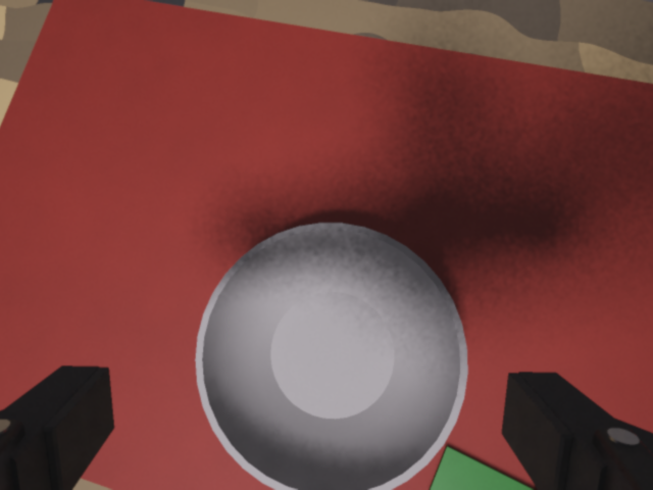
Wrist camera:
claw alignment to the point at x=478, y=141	9.2 centimeters to the right, 6.0 centimeters up
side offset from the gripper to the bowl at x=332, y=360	1.1 centimeters to the right
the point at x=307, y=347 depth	23.4 centimeters
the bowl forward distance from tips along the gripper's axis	11.4 centimeters
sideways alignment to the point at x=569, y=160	13.7 centimeters to the right
